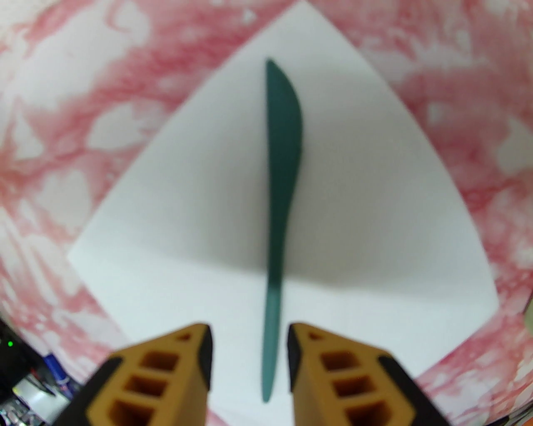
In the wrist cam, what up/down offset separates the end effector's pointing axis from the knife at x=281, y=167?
4.6 cm up
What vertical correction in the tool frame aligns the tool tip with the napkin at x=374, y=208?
3.2 cm up
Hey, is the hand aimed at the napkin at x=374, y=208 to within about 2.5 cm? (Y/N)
N
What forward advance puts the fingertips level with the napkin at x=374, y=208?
3.7 cm
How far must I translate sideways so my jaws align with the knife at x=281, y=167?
1.0 cm to the right
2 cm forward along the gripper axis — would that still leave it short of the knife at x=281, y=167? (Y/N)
Y
